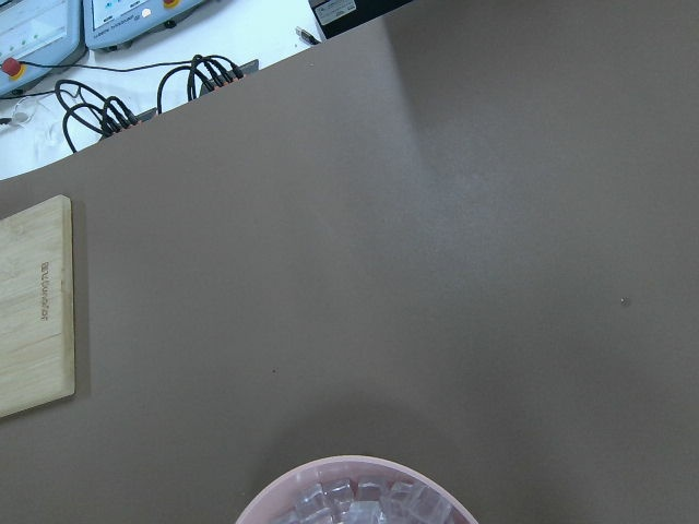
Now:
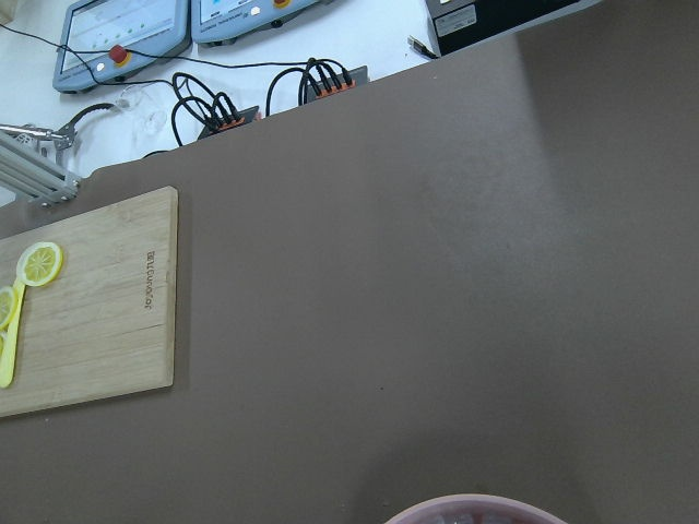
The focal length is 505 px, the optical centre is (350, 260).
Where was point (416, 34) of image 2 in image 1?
[303, 24]
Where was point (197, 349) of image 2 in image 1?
[96, 355]
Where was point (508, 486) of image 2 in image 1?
[393, 449]
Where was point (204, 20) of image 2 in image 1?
[97, 25]
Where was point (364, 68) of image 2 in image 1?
[255, 61]
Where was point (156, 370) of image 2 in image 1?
[56, 380]
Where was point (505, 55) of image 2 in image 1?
[375, 38]
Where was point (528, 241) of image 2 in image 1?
[401, 214]
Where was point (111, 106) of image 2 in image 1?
[10, 120]
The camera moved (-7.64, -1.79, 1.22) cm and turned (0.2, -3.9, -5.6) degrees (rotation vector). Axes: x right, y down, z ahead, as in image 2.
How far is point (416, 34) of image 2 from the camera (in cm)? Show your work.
Same point in image 1: (303, 24)
Lens distortion: small
With the camera's turn undone = (303, 24) rotated by (-0.2, 3.9, 5.6) degrees = (361, 25)
Parallax in x = 361 − 416 = -55 px
Pixels from centre = 361 − 350 = 11 px
Depth = (focal length × move right − pixels from centre × move ahead) / parallax = (505 × (-7.64) − 11 × 1.22) / (-55) = (-3858.2 − 13.42) / (-55) = -3871.62 / (-55) = 70.4 cm
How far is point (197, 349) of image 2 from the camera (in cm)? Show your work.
Same point in image 1: (96, 355)
Lens distortion: small
With the camera's turn undone = (96, 355) rotated by (-0.2, 3.9, 5.6) degrees = (130, 331)
Parallax in x = 130 − 197 = -67 px
Pixels from centre = 130 − 350 = -220 px
Depth = (focal length × move right − pixels from centre × move ahead) / parallax = (505 × (-7.64) − (-220) × 1.22) / (-67) = (-3858.2 − (-268.4)) / (-67) = -3589.8 / (-67) = 53.6 cm
